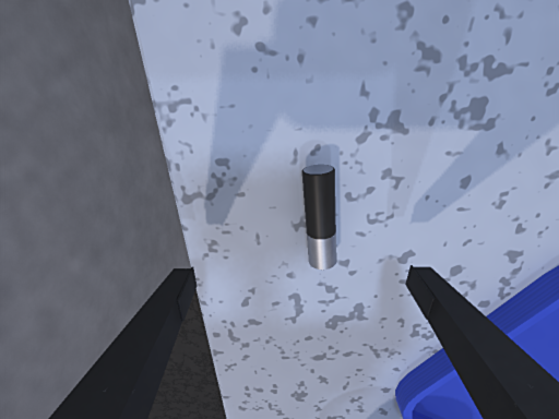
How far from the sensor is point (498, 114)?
116 mm

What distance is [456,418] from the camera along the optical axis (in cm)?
21.7

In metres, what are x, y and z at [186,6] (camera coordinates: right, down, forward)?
(-0.034, -0.073, 0.099)

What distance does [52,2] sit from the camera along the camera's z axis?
38.5 cm

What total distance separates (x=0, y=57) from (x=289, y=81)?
0.395 meters

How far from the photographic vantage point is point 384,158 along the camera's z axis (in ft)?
0.409

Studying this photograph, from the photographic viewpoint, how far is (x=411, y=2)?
99 mm

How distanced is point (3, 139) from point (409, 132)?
1.365 ft

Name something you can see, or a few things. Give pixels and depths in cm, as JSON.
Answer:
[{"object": "battery", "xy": [320, 215], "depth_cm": 12.1}]

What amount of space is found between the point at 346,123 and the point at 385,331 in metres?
0.135

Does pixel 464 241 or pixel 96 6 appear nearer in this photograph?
pixel 464 241

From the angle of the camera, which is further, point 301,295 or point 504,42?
point 301,295

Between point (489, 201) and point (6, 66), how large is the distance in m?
0.483

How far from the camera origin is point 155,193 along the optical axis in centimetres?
67.4

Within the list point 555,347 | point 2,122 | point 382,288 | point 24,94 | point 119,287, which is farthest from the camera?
point 119,287

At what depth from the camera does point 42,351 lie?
0.345 meters

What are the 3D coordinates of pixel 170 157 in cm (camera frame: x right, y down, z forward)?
(-4.9, -2.3, 12.4)

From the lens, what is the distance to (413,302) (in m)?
0.165
